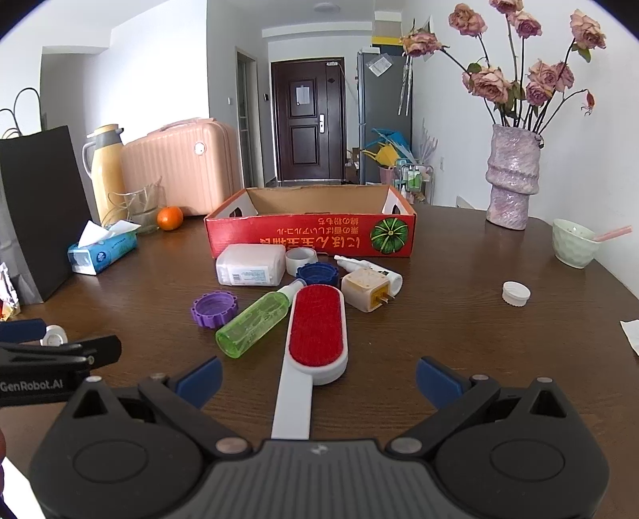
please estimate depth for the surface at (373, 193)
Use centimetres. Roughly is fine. The surface at (373, 193) sits 62cm from the camera.
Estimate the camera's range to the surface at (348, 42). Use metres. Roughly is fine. The camera is separated from the surface at (348, 42) by 3.43m.
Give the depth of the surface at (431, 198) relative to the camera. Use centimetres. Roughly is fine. From the lens, the surface at (431, 198) is about 205cm away.
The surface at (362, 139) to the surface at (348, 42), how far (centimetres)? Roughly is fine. The surface at (348, 42) lies at a distance from the surface at (362, 139) of about 233cm.
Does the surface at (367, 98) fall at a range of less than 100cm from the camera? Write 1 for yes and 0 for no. 0
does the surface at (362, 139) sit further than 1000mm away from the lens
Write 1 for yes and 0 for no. 1
